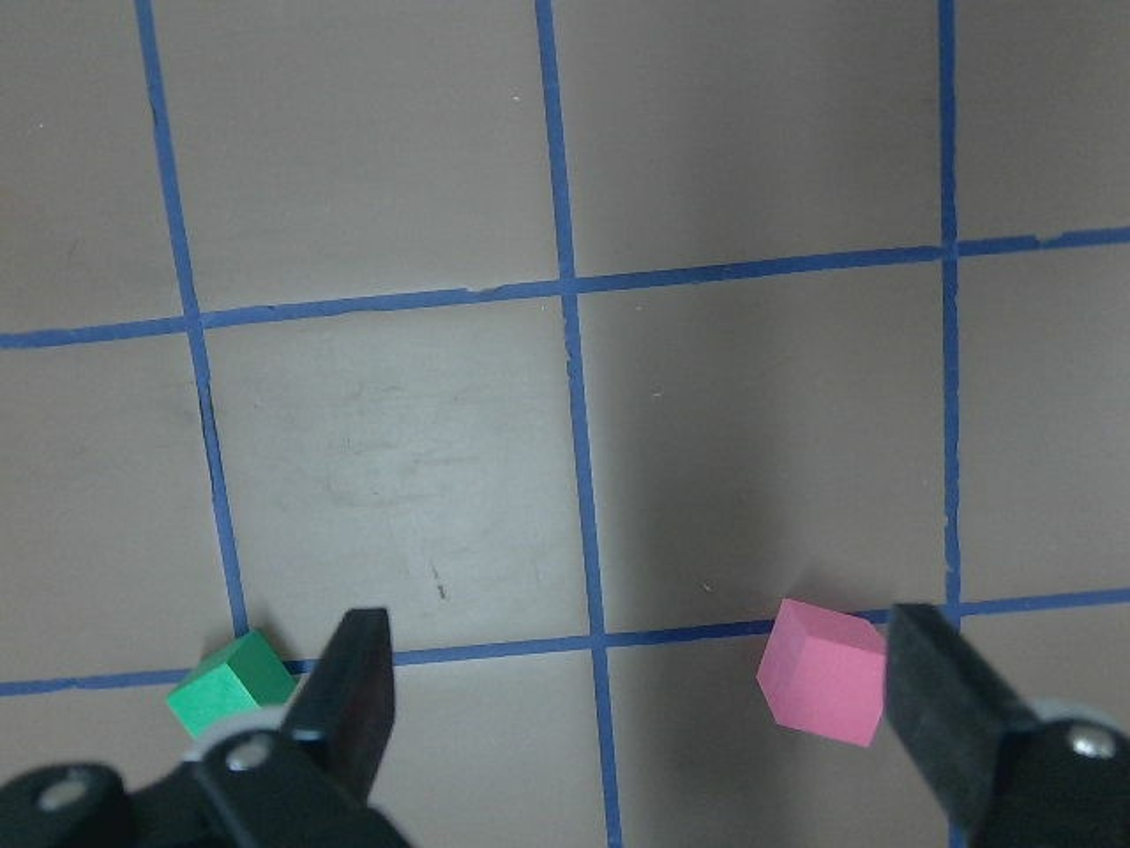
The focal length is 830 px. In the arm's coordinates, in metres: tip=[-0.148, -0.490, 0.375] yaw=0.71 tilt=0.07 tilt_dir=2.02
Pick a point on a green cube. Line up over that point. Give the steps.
Green cube: at (241, 679)
Where the gripper would land: (601, 398)
Gap right in the picture ≈ -0.226 m
Gap up in the picture ≈ -0.168 m
Picture right, in the arm's axes = (cos(yaw), sin(yaw)) = (cos(0.71), sin(0.71)) = (0.758, 0.652)
Picture up, in the arm's axes = (-sin(yaw), cos(yaw)) = (-0.652, 0.758)
Move = gap right × picture right + gap up × picture up = -0.226 × (0.758, 0.652) + (-0.168) × (-0.652, 0.758) = (-0.062, -0.275) m
Target = tip + move = (-0.148, -0.490) + (-0.062, -0.275) = (-0.210, -0.765) m
Distance to move = √((-0.062)² + (-0.275)²) = 0.282 m
Lined up before moving (within 0.02 m)? 0.282 ≥ 0.02, so no
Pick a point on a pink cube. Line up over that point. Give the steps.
Pink cube: at (821, 670)
Where the gripper would land: (601, 398)
Gap right in the picture ≈ 0.129 m
Gap up in the picture ≈ -0.158 m
Picture right, in the arm's axes = (cos(yaw), sin(yaw)) = (cos(0.71), sin(0.71)) = (0.758, 0.652)
Picture up, in the arm's axes = (-sin(yaw), cos(yaw)) = (-0.652, 0.758)
Move = gap right × picture right + gap up × picture up = 0.129 × (0.758, 0.652) + (-0.158) × (-0.652, 0.758) = (0.201, -0.036) m
Target = tip + move = (-0.148, -0.490) + (0.201, -0.036) = (0.053, -0.526) m
Distance to move = √(0.201² + (-0.036)²) = 0.204 m
Lined up before moving (within 0.02 m)? 0.204 ≥ 0.02, so no
